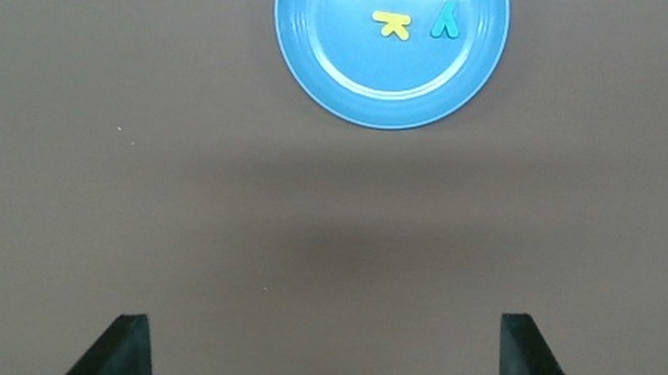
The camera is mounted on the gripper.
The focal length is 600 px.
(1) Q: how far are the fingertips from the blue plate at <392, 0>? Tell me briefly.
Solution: The fingertips are 384 millimetres from the blue plate at <392, 0>.
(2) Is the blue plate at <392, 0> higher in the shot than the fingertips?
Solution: Yes.
